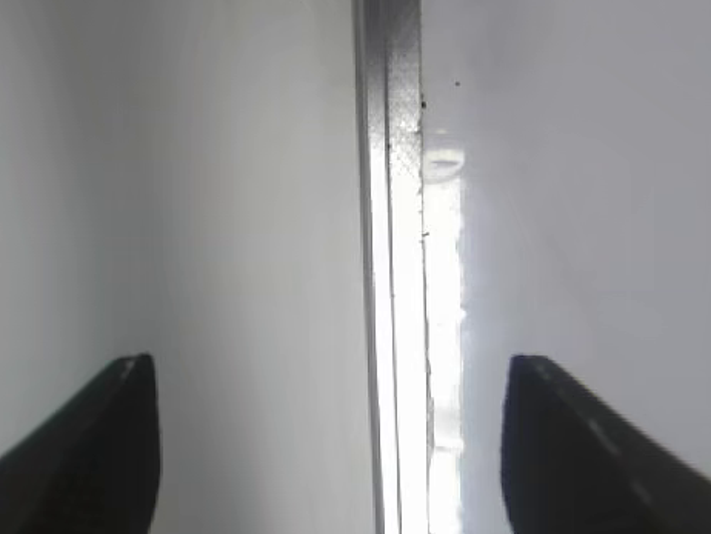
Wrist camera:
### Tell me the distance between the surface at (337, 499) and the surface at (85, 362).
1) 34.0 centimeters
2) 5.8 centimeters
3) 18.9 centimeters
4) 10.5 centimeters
4

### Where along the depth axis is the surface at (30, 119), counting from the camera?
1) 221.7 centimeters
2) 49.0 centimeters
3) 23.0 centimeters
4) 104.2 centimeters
3

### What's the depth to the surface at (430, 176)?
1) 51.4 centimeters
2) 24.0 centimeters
2

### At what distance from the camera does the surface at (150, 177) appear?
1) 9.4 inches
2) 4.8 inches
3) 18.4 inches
1

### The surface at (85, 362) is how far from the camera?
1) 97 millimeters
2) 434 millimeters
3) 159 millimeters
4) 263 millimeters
4

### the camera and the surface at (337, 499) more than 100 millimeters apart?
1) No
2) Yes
2

